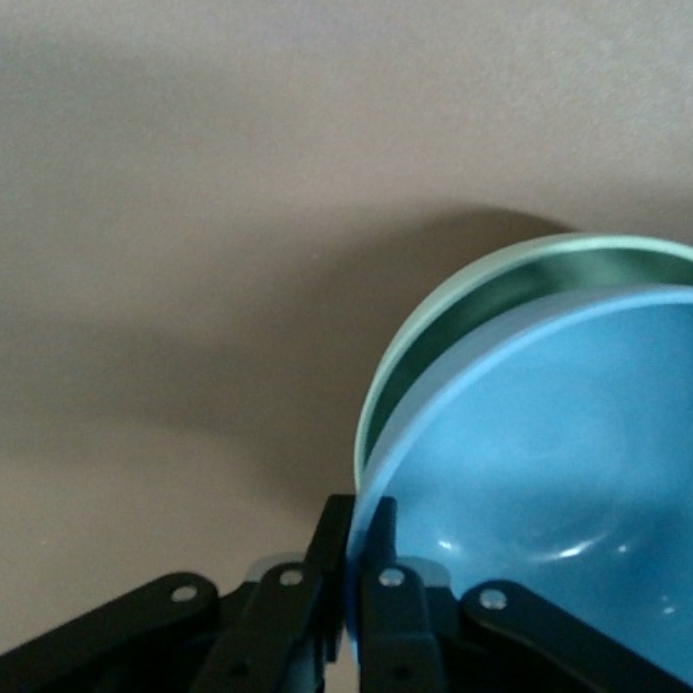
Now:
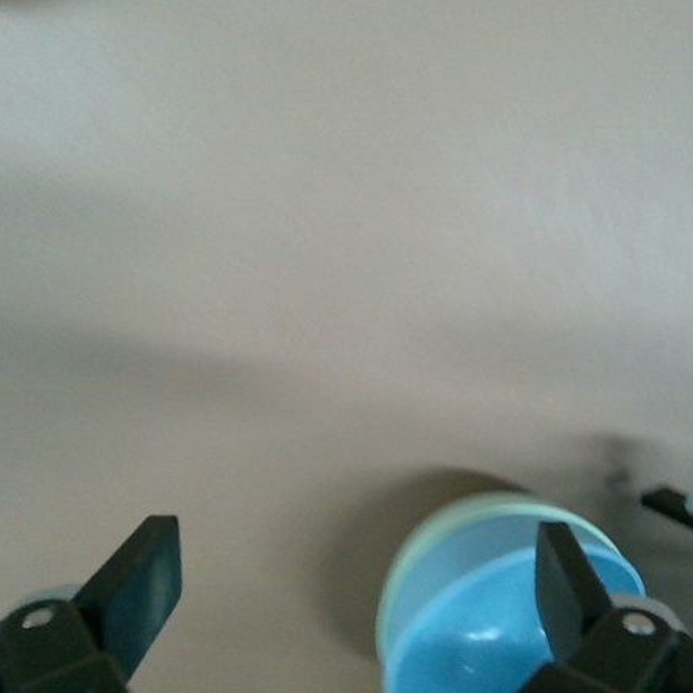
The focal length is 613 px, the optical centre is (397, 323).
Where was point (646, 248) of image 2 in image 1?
out of view
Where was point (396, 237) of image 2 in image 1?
out of view
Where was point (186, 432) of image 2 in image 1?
[9, 131]
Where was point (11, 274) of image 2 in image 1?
out of view
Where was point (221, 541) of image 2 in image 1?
[102, 325]
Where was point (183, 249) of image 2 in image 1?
out of view
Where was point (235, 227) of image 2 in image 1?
out of view
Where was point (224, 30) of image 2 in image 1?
out of view
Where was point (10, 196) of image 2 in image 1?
out of view
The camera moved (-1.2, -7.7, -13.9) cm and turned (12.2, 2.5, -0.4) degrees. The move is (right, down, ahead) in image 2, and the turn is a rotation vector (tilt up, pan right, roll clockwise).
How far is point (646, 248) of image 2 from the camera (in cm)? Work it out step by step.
In image 1: out of view, so can't triangulate
Estimated depth: about 33.3 cm
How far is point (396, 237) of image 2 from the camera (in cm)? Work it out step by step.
In image 1: out of view, so can't triangulate
Estimated depth: about 31.8 cm
